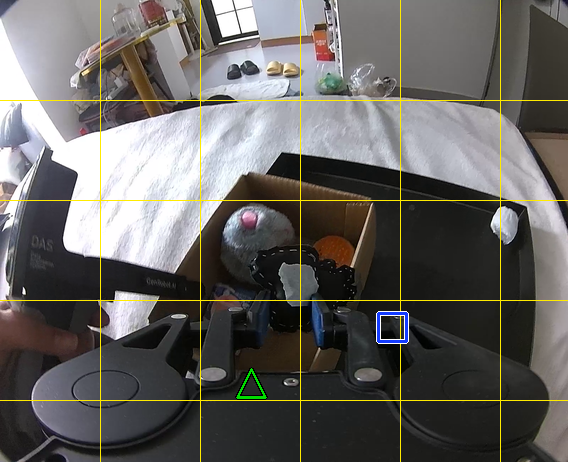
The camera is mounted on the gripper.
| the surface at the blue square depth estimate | 83 millimetres. |
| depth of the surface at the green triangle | 55 millimetres. |
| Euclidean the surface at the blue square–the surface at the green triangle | 52 millimetres. |
